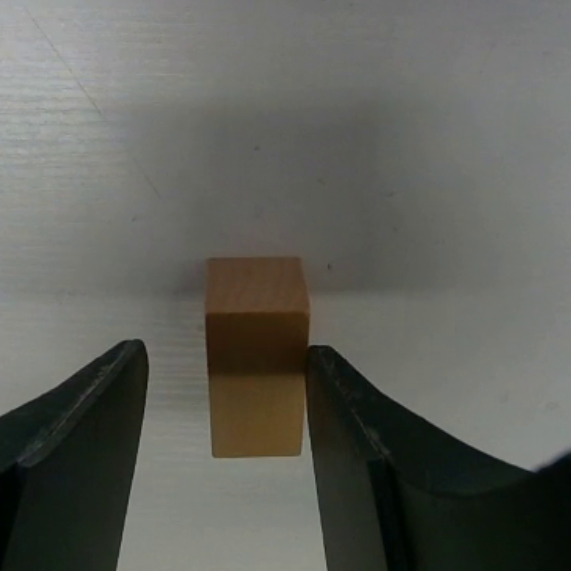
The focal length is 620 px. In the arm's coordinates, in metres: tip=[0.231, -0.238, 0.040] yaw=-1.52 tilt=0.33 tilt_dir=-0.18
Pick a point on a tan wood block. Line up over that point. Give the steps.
Tan wood block: at (256, 355)
Where the gripper would land: (225, 356)
Offset right in the picture: about 0.007 m
Offset up in the picture: about 0.003 m
Picture right, in the arm's axes = (cos(yaw), sin(yaw)) = (cos(-1.52), sin(-1.52)) = (0.051, -0.999)
Picture up, in the arm's axes = (-sin(yaw), cos(yaw)) = (0.999, 0.051)
Move = offset right * picture right + offset up * picture up = 0.007 * (0.051, -0.999) + 0.003 * (0.999, 0.051) = (0.003, -0.007) m
Goal = tip + move = (0.231, -0.238) + (0.003, -0.007) = (0.234, -0.245) m
Length of the move = sqrt(0.003^2 + (-0.007)^2) = 0.008 m
Lined up to begin with (within 0.02 m)? 0.008 < 0.02, so yes
